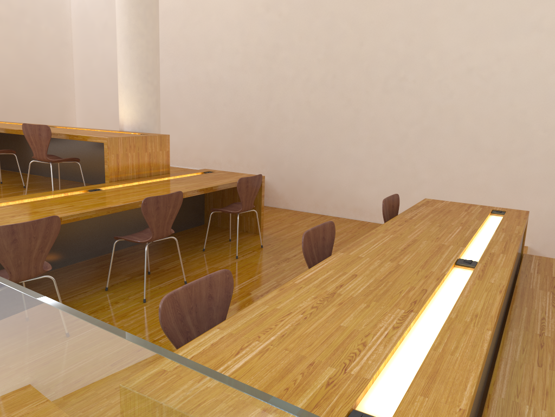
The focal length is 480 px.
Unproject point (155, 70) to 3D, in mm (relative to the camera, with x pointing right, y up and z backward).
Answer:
(-1266, 1429, -4979)

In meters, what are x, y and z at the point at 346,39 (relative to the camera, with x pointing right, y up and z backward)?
(0.78, 1.92, -5.47)

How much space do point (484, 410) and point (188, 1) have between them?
6227 mm

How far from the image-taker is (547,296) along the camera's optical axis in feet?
8.94

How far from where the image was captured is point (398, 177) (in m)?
5.43

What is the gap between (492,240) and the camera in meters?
2.67

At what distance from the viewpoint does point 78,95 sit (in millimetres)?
7838

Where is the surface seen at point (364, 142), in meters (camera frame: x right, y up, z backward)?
(1.01, 0.76, -5.55)

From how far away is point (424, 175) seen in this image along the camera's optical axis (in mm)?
5275

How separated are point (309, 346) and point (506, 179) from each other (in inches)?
164

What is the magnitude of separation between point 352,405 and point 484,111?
4.45 m

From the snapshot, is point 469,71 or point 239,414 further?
point 469,71

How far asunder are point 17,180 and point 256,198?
2.76m

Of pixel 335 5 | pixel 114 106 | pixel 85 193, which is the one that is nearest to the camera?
pixel 85 193

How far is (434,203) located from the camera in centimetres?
369

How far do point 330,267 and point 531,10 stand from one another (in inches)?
153

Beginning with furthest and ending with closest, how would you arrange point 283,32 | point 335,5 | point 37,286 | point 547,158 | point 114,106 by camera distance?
point 114,106, point 283,32, point 335,5, point 547,158, point 37,286

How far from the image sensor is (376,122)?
17.9ft

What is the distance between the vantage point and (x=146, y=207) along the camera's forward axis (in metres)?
3.06

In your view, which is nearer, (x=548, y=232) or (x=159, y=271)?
(x=159, y=271)

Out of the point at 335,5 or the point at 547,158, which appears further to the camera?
the point at 335,5

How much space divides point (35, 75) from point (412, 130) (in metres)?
5.61

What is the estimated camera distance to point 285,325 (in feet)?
5.05
